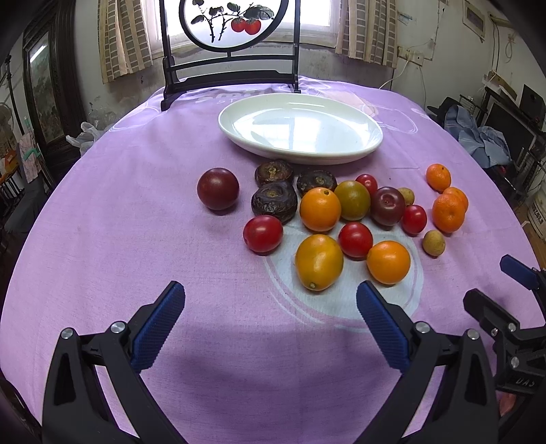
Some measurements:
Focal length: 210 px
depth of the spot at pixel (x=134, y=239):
18 cm
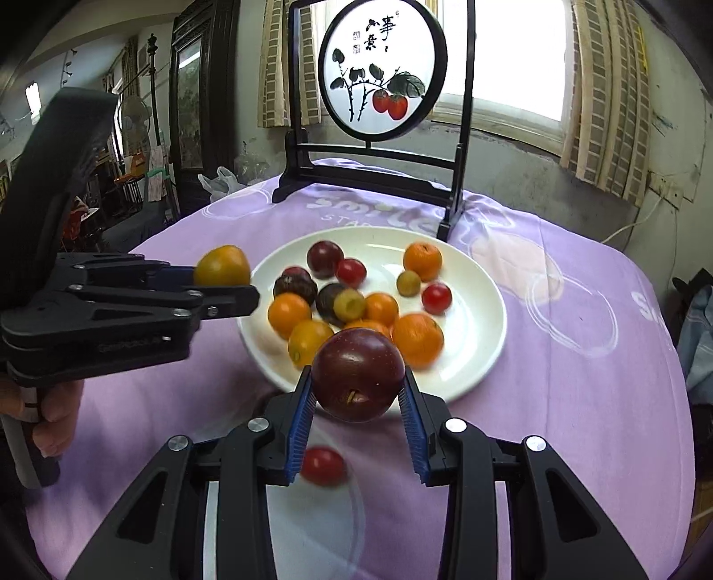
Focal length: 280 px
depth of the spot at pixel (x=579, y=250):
36 cm
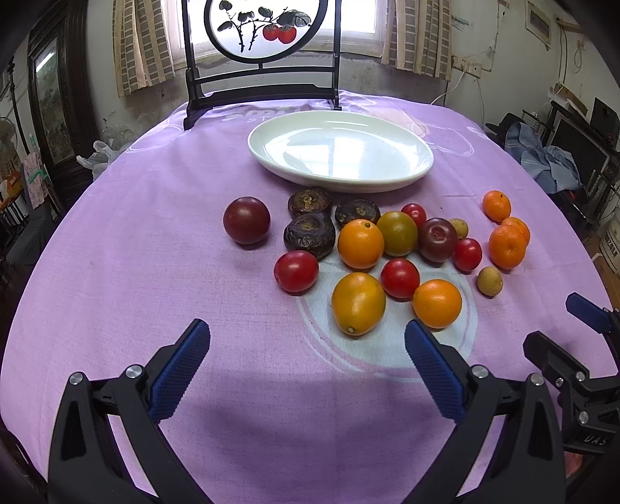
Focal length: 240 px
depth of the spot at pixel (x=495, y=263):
19 cm
